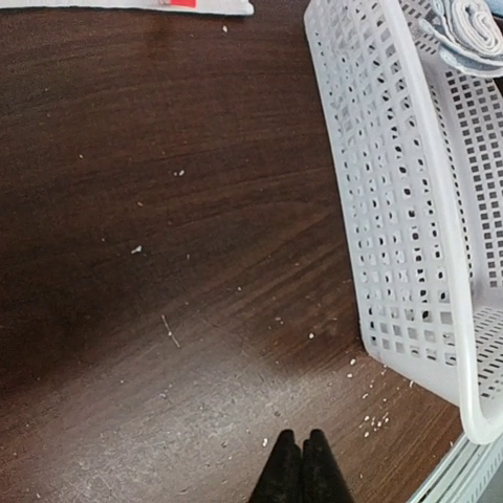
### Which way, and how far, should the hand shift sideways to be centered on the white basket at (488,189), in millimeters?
Right 199 mm.

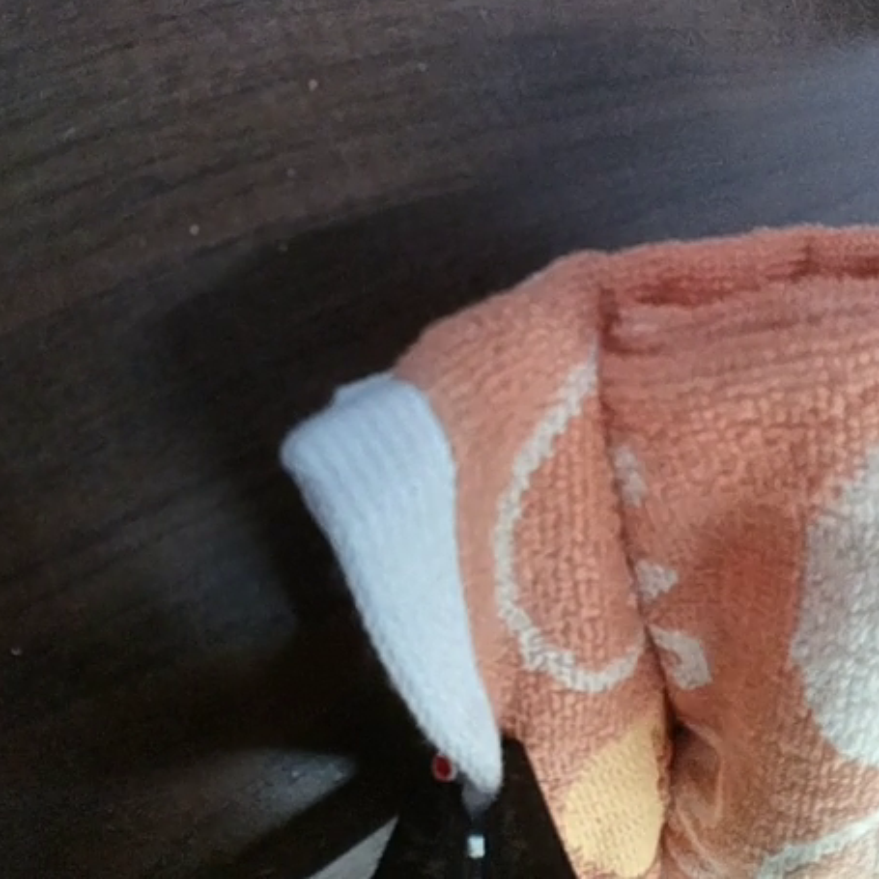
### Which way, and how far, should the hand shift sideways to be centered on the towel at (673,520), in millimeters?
Right 22 mm.

